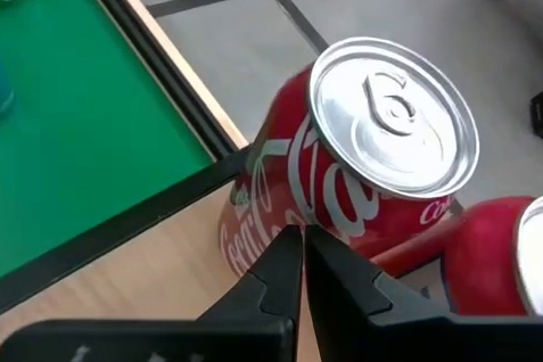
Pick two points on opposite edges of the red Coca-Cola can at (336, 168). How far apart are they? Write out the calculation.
True size ≈ 6.0 cm
Edges: (261, 130), (438, 219)
Size in the image = √((438 − 261)² + (219 − 130)²) = 198 px
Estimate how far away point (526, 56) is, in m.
2.206
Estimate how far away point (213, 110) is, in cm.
39.9
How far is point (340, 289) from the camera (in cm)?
7.1
